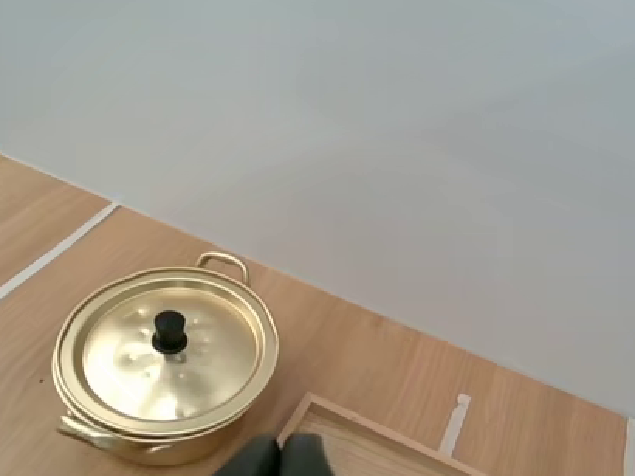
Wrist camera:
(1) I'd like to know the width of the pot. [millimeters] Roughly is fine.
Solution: 166 millimeters
